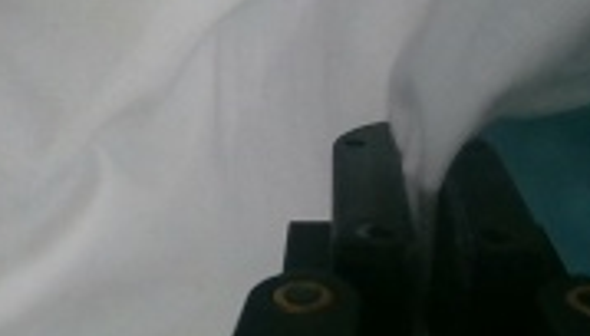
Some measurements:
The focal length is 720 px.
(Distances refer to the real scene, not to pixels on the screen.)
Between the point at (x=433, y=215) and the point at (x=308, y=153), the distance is 47 mm.
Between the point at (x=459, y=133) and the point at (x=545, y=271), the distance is 28 mm.
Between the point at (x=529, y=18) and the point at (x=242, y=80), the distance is 68 mm.
